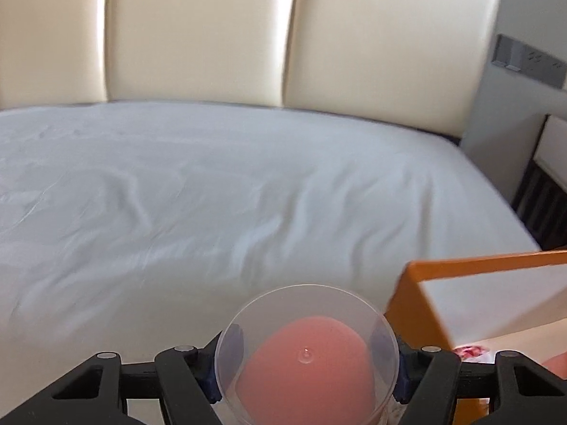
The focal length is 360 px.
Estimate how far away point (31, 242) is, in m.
0.35
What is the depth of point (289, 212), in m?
0.47
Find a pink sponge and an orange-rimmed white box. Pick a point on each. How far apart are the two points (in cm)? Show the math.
Pink sponge: pixel (308, 379), depth: about 11.1 cm
Orange-rimmed white box: pixel (531, 304), depth: about 29.8 cm
Difference in the image plane: about 21.8 cm
Depth difference = 29.8 - 11.1 = 18.7 cm
Distance = sqrt(difference in the image plane^2 + depth difference^2) = sqrt(21.8^2 + 18.7^2) = 28.7 cm
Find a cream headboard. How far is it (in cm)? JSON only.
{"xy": [364, 23], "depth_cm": 66.9}
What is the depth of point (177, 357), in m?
0.09
